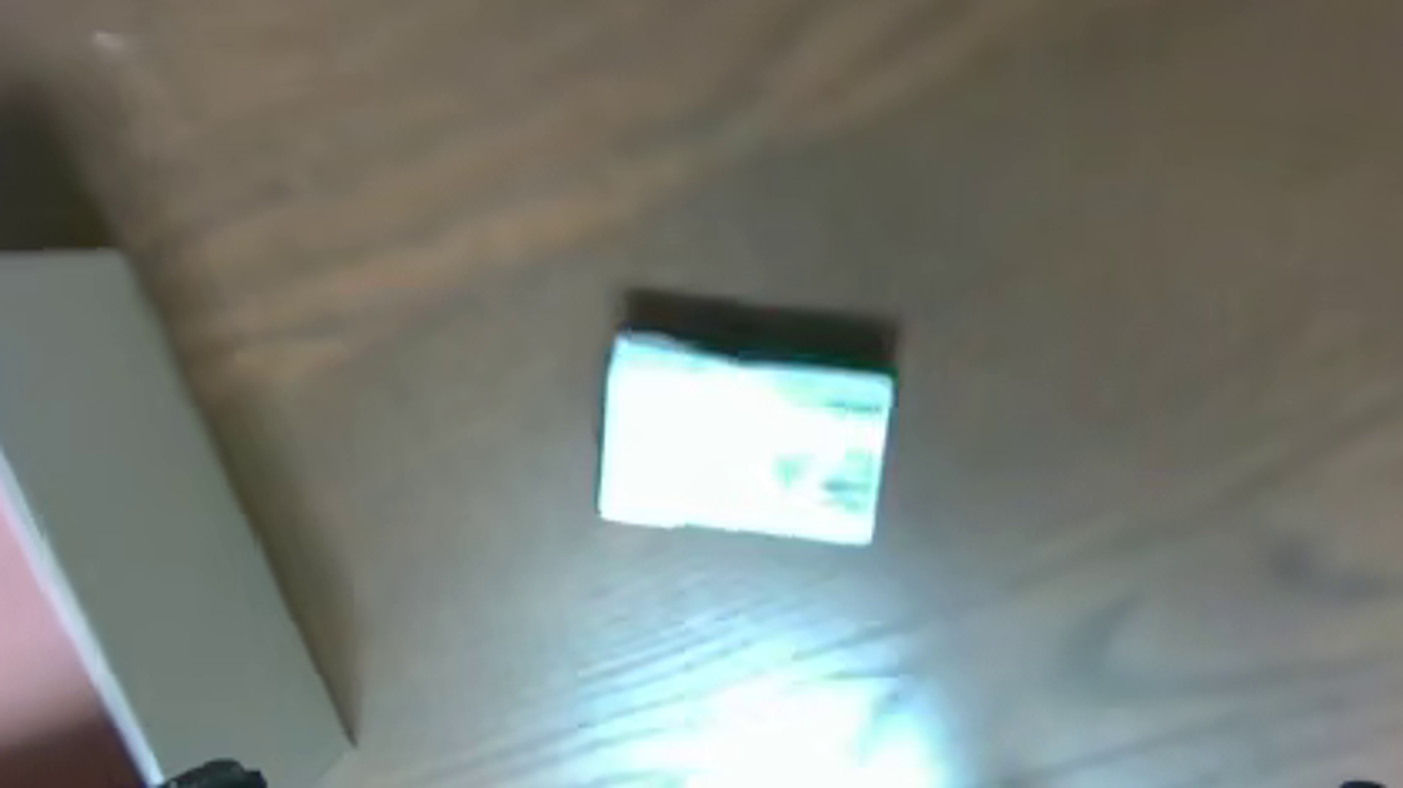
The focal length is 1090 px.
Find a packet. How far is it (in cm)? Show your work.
Position in the image: (743, 445)
Opposite edges: (603, 402), (889, 436)
Size in the image = √((889 - 603)² + (436 - 402)²) = 288 px
Physical size ≈ 8.6 cm
Distance from the camera = focal length · physical size / size in the image = 1090 · 8.6 / 288 = 32.5 cm
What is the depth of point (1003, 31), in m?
0.324
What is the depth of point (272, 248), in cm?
34.6
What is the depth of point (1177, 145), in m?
0.330
